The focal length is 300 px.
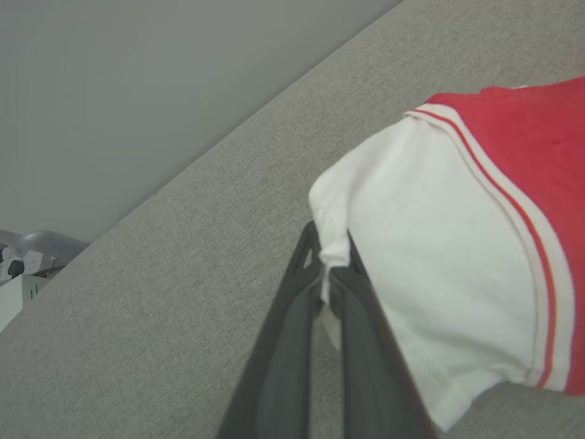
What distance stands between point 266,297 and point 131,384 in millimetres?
113

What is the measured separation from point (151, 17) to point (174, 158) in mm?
223

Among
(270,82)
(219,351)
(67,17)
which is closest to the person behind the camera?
(219,351)

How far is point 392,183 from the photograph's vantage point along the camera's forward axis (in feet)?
0.410

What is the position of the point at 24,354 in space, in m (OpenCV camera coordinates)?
(-0.232, 0.117, 0.265)

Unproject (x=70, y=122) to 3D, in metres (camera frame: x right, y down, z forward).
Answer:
(-0.286, -0.125, 0.392)

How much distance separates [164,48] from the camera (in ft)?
1.248

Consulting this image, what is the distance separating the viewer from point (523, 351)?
11.4 centimetres

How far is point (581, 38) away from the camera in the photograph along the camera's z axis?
0.198 meters

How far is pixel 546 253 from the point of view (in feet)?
0.370

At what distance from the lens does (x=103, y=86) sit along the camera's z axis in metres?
0.378

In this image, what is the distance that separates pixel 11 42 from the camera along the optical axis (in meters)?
0.298

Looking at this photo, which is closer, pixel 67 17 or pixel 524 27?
pixel 524 27

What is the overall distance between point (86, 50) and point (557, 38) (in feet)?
1.520

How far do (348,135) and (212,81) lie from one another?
1.009ft

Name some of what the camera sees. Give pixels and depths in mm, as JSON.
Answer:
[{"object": "pale wall", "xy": [76, 91], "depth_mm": 367}, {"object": "grey table", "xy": [155, 293], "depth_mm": 234}]

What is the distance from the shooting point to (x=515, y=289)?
11.2cm

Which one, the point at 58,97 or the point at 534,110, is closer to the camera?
the point at 534,110
